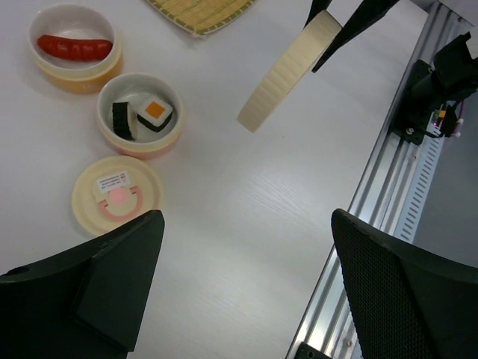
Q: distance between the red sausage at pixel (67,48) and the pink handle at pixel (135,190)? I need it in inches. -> Around 8.5 in, point to point.
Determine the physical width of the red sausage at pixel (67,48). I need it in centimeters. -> Maybe 2.8 cm.
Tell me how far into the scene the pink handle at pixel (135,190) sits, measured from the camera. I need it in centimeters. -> About 39.5 cm.
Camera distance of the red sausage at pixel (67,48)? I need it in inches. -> Somewhere near 15.6 in.
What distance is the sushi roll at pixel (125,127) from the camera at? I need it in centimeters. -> That's 37.6 cm.
